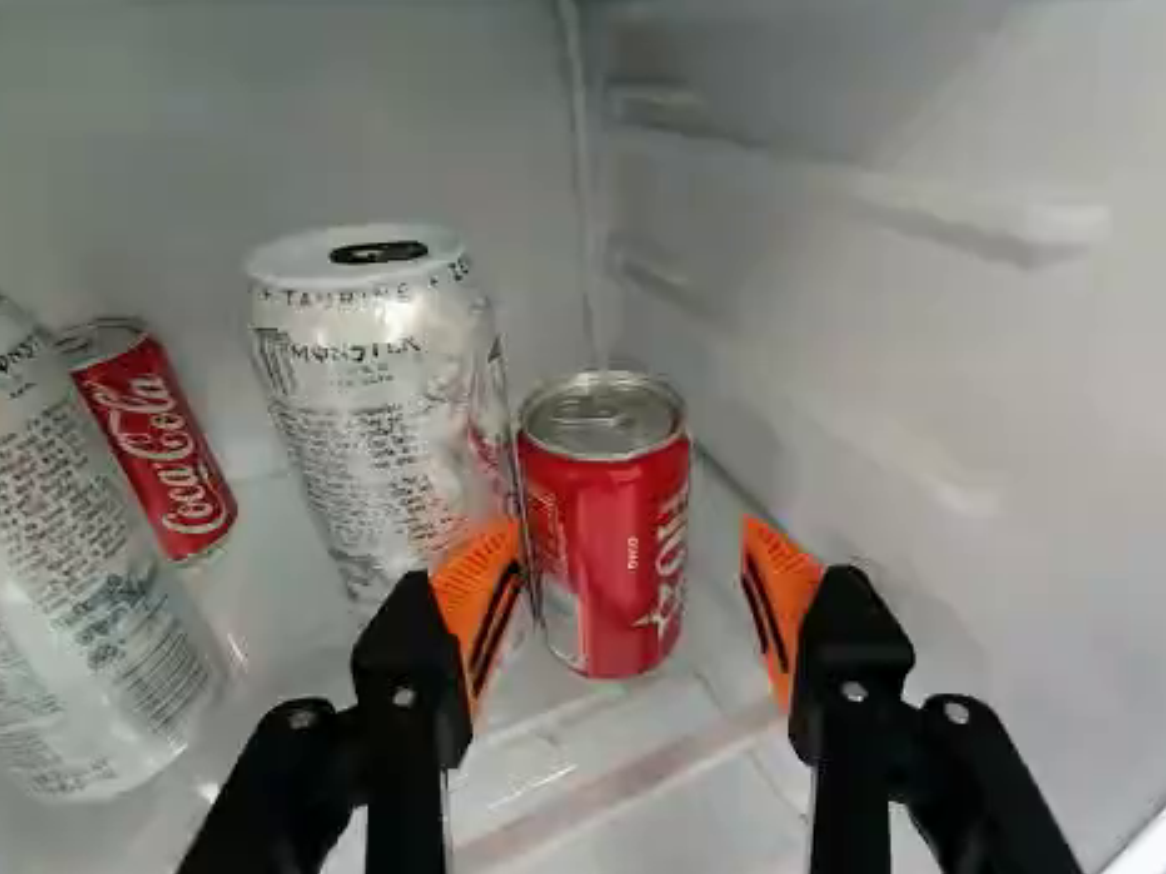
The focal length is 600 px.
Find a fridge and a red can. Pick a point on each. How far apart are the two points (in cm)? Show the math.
Fridge: pixel (954, 138), depth ~ 16.7 cm
Red can: pixel (126, 381), depth ~ 23.9 cm
Difference across the image ~ 30.1 cm
Depth difference = 23.9 - 16.7 = 7.2 cm
Total distance = sqrt(difference across the image**2 + depth difference**2) = sqrt(30.1**2 + 7.2**2) = 30.9 cm
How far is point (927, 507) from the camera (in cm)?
20.6
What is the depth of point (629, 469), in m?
0.179
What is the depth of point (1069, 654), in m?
0.174
